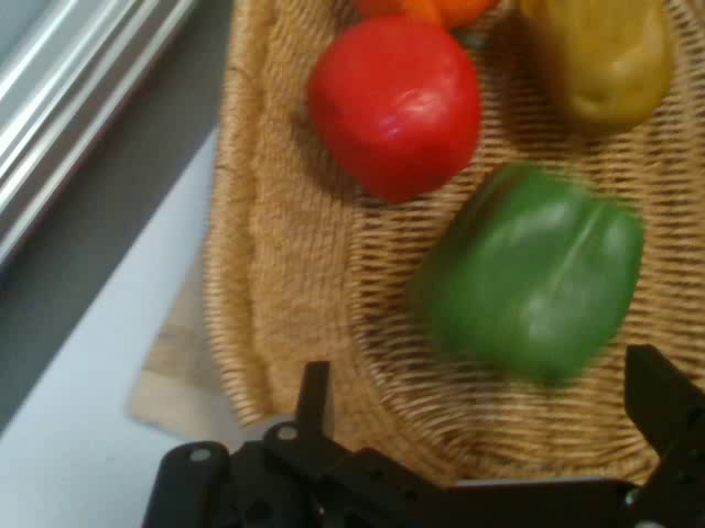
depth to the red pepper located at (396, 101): 10.4 inches
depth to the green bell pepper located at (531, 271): 9.2 inches
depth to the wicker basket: 11.3 inches
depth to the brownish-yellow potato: 10.9 inches
